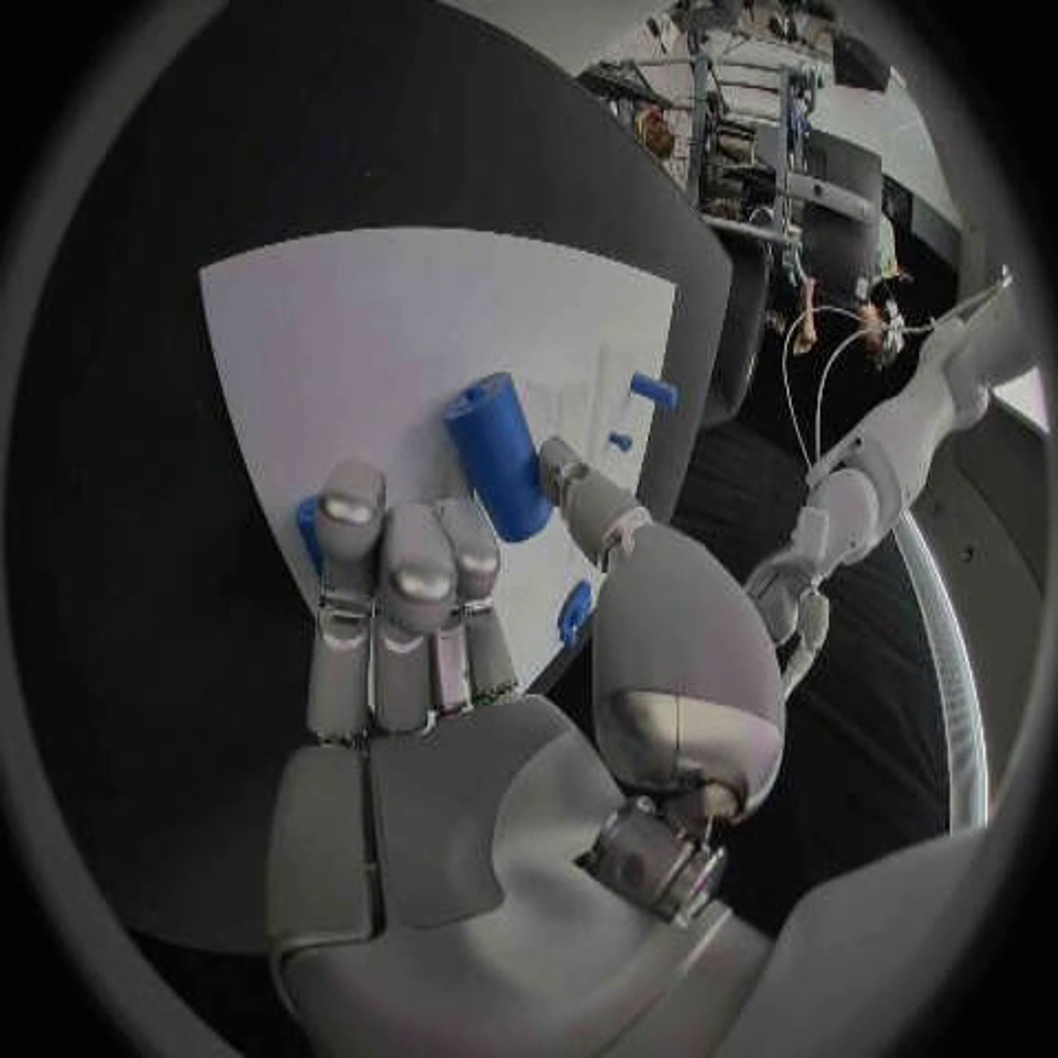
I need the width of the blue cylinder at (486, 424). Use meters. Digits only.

0.03

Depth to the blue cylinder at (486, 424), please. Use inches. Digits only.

5

